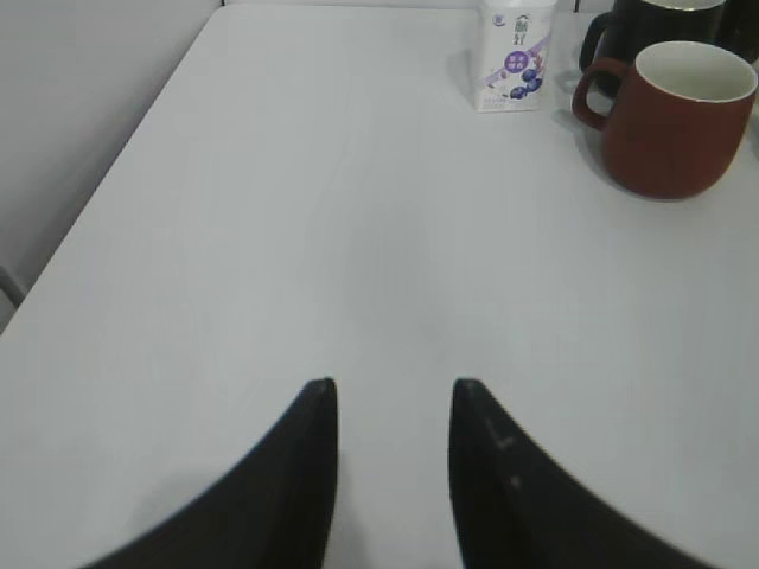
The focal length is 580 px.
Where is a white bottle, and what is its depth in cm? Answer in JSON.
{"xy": [515, 26], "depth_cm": 45.6}
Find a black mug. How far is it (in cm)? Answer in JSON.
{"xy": [636, 24], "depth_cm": 47.6}
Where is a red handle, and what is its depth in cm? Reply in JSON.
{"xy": [618, 68], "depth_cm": 43.4}
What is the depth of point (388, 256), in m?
0.395
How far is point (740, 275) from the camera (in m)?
0.378
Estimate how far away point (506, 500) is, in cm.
7.6
